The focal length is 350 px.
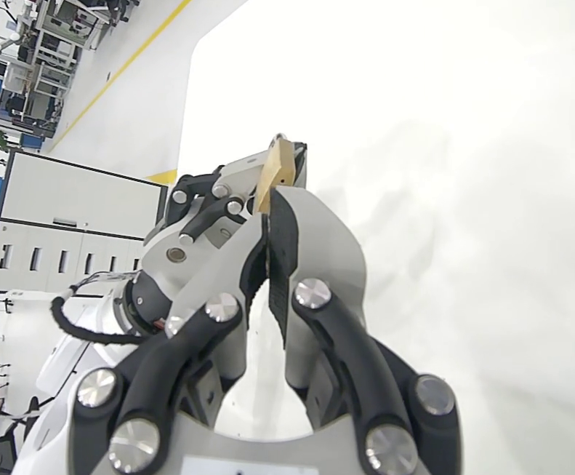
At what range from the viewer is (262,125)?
41.3cm

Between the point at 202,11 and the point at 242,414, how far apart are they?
271.2 cm

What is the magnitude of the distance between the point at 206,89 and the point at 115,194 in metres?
1.696

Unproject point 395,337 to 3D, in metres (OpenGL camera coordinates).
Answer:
(0.082, -0.074, -0.277)

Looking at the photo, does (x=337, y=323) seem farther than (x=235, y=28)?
No

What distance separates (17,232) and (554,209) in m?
2.048

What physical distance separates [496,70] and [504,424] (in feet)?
0.738

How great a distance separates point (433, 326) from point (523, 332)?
0.053 meters

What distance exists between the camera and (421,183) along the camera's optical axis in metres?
0.269

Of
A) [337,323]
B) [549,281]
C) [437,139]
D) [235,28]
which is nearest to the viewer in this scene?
[337,323]

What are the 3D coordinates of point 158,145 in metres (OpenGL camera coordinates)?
(-0.964, 0.709, -2.543)

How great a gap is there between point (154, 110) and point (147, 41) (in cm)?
98.9

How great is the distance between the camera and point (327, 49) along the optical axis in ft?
1.144

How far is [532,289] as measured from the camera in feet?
0.712

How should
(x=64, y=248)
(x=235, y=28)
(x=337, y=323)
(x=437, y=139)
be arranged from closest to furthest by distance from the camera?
(x=337, y=323) < (x=437, y=139) < (x=235, y=28) < (x=64, y=248)

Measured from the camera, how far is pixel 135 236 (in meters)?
2.041

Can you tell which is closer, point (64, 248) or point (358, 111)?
point (358, 111)

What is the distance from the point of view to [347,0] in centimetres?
33.6

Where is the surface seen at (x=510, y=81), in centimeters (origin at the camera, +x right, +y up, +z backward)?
(14.7, 10.3, -23.1)

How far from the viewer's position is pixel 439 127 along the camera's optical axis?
263 mm

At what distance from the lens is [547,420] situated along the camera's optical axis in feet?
0.681

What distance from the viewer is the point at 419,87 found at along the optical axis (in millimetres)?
276

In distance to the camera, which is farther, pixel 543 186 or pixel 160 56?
pixel 160 56
